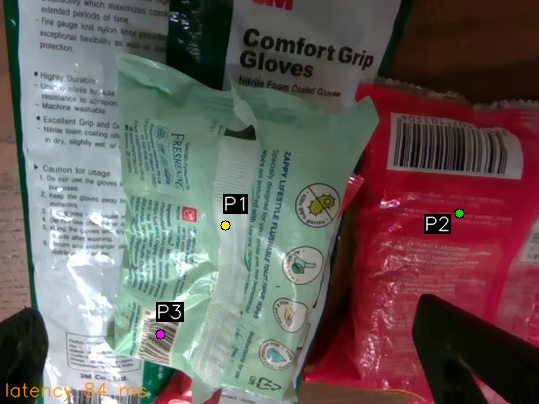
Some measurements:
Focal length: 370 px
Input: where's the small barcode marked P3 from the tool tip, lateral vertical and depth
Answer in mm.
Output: left by 24 millimetres, down by 37 millimetres and forward by 37 millimetres
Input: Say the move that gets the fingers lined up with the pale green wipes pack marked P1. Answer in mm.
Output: right by 1 millimetre and up by 15 millimetres
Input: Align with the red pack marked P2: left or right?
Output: right
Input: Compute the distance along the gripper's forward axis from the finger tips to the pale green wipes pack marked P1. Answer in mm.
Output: 32 millimetres
